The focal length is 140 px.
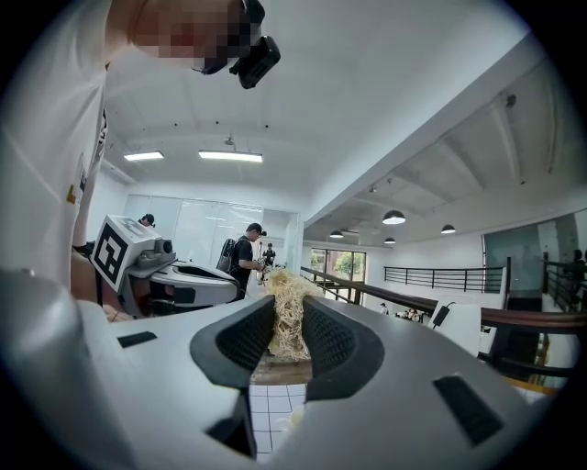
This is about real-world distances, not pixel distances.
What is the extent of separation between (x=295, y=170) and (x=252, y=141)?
4.420 ft

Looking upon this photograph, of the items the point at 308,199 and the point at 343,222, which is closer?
the point at 308,199

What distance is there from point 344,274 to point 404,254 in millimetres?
3217

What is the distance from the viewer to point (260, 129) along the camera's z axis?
2492mm

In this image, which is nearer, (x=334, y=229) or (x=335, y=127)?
(x=335, y=127)

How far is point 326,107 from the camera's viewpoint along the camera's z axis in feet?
6.227

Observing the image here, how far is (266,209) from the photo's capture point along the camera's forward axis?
3459mm

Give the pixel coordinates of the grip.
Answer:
(332,347)

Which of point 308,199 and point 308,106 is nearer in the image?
point 308,106

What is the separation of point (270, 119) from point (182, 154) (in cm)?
262.0

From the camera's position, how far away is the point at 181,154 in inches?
115.52

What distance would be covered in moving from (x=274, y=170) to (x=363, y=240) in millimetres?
4570

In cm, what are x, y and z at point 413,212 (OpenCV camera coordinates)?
(519.0, -78.4, 473.8)

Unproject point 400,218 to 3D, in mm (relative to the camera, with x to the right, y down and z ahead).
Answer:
(2349, -278, 2518)

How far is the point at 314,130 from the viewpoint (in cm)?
242.1

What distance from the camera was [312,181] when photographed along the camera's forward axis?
3279 millimetres

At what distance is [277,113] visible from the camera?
2.126 m

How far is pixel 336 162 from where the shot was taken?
79.88 inches
